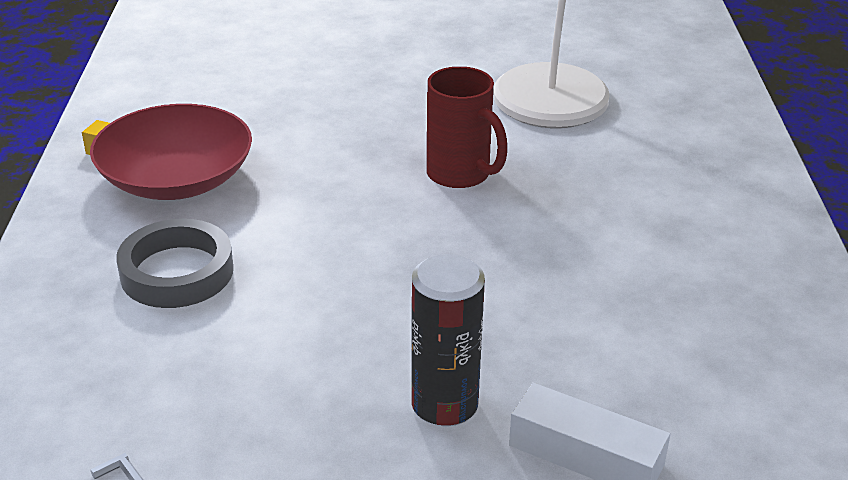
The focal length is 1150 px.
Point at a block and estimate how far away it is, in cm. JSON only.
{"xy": [586, 437], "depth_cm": 84.3}
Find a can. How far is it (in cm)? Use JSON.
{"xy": [446, 339], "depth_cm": 83.9}
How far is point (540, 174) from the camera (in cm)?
118.8
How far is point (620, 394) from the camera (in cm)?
92.8
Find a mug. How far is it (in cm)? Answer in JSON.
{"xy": [462, 127], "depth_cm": 112.4}
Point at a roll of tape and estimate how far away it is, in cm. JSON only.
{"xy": [180, 285], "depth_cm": 99.8}
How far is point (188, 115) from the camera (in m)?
1.217
